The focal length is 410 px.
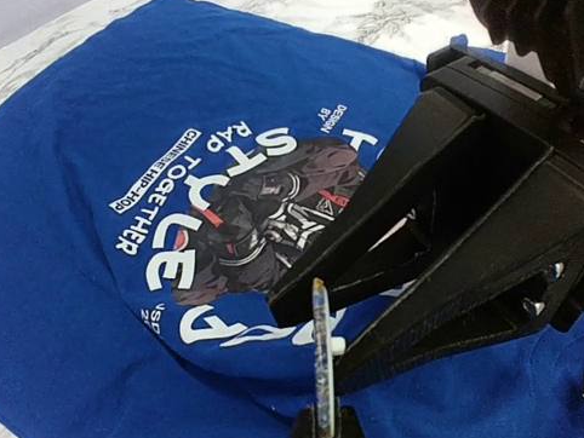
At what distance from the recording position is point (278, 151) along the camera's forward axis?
0.298m

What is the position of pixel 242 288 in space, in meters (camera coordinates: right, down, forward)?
(-0.028, 0.040, 0.230)

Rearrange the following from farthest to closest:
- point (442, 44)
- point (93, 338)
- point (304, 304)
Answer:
point (442, 44), point (93, 338), point (304, 304)

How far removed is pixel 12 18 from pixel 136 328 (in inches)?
19.12

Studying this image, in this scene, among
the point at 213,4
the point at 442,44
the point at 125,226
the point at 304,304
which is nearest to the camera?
the point at 304,304

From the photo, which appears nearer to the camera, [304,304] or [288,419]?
[304,304]

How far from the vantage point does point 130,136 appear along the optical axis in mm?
307

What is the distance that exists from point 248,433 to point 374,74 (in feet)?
1.033

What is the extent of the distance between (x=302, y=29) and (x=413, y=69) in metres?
0.129

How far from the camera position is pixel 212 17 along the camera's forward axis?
16.65 inches

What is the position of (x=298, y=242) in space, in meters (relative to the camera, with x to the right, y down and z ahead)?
(0.004, 0.015, 0.252)

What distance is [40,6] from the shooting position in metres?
0.443

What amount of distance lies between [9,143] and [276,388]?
1.017 feet

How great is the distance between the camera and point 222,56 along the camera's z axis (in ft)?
1.228

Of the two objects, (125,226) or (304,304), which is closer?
(304,304)

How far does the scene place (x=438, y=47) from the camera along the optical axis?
0.407 meters

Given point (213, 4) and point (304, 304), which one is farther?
point (213, 4)

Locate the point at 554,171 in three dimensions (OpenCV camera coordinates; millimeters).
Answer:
(64, -12, 85)

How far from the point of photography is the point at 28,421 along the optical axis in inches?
7.03

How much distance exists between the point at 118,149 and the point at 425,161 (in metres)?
0.261

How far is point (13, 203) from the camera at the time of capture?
265 millimetres

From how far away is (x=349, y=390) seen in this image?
0.333ft

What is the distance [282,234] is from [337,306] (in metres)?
0.132
